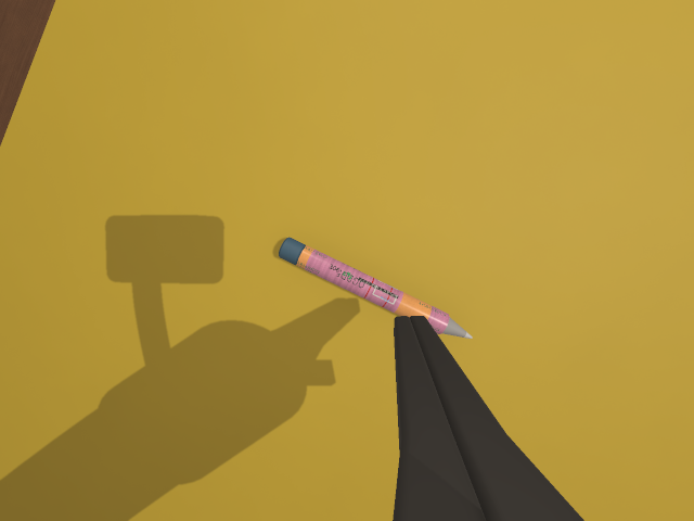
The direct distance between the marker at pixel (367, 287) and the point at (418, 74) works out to 12 centimeters.
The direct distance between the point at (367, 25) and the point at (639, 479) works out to 30 centimeters.
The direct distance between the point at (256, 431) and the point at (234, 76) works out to 21 centimeters.
